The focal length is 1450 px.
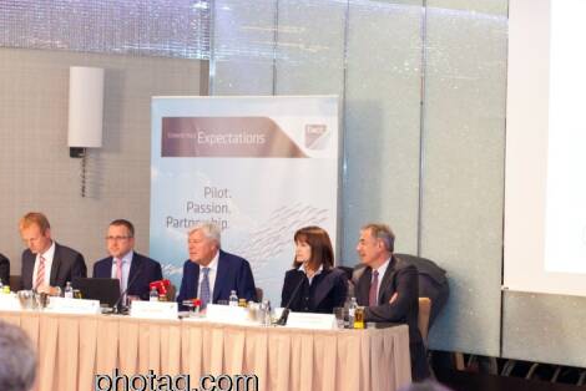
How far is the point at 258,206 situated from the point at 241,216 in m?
0.17

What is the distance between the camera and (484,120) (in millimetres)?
9853

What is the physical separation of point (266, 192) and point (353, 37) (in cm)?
132

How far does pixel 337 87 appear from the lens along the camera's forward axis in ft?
35.6

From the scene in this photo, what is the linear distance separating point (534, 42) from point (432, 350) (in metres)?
2.67

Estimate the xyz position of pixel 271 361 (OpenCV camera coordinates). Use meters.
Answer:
(-0.12, 0.93, 8.09)

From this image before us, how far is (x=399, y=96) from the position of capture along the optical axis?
10.4m

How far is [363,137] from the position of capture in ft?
34.8

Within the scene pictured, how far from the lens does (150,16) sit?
462 inches

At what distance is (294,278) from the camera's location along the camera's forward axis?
862cm

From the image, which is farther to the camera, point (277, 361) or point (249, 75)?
point (249, 75)

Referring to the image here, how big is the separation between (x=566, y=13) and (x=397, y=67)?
2.38 meters

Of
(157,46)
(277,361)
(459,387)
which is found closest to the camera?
(277,361)

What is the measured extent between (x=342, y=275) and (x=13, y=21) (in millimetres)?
3957

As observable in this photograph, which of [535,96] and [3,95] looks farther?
[3,95]

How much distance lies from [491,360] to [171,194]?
9.06 feet

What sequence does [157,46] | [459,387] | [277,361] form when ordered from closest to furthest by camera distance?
[277,361] → [459,387] → [157,46]

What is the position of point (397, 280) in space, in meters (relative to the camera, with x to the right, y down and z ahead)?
(0.60, 0.49, 8.35)

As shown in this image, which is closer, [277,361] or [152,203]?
[277,361]

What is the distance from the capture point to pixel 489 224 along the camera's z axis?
32.2ft

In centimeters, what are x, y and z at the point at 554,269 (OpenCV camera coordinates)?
(147, 42, 826)

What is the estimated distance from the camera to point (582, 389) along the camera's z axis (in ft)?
30.5

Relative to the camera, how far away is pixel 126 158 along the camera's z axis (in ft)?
38.2
